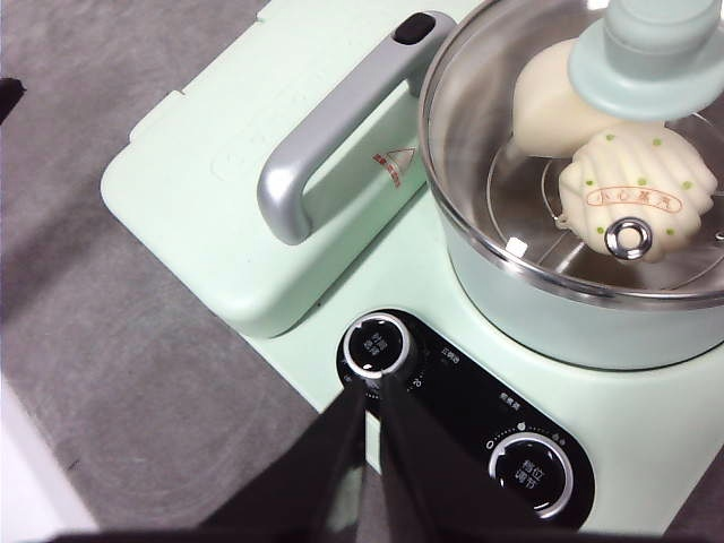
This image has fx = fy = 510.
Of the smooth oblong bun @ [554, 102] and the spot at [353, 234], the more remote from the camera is the spot at [353, 234].
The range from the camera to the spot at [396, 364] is 23.4 cm.
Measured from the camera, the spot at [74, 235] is 42.7 cm away.
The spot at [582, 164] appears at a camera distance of 21.5 cm.
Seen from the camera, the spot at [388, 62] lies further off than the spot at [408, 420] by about 15.0 cm.
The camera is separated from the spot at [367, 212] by 26.9 cm.
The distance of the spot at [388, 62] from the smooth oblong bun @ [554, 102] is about 8.0 cm.
